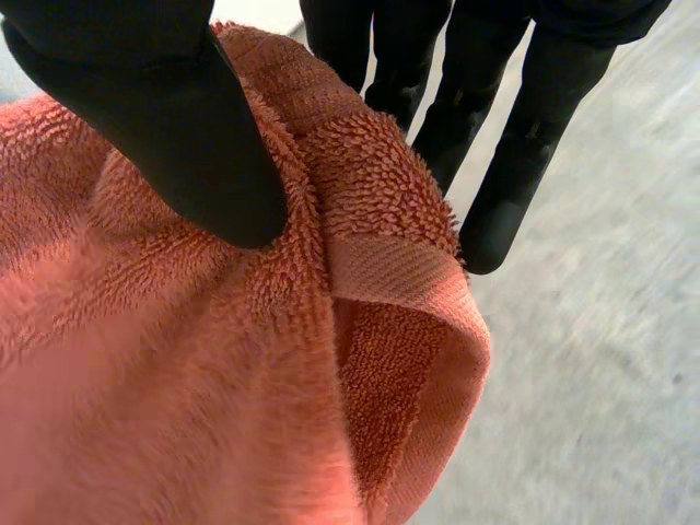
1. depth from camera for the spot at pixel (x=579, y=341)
62.1 cm
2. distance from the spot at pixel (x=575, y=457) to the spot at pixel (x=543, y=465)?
4.5 cm
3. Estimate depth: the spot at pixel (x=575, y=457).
58.4 cm
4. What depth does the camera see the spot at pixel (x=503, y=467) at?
60.5 cm
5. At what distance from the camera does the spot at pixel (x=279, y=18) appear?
92.9 cm
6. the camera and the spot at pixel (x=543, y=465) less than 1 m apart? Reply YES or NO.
YES
